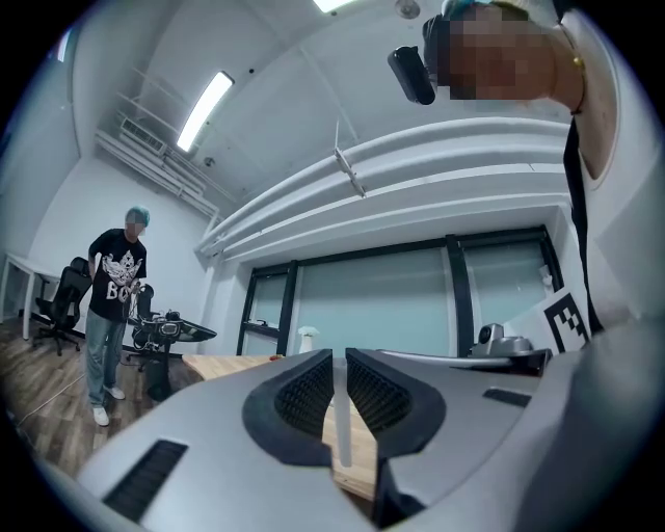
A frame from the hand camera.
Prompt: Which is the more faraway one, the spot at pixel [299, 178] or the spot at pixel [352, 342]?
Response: The spot at pixel [352, 342].

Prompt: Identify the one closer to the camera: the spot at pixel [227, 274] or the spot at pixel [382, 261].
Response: The spot at pixel [382, 261].

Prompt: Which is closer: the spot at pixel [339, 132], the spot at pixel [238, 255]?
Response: The spot at pixel [339, 132].

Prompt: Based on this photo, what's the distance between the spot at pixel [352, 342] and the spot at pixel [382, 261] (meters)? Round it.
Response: About 0.8 meters.

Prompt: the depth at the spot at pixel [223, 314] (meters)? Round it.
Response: About 1.9 meters.

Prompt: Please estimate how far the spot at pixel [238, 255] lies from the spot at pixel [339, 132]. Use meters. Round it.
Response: About 2.3 meters.

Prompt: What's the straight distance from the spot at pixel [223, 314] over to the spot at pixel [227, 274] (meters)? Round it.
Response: About 0.7 meters.

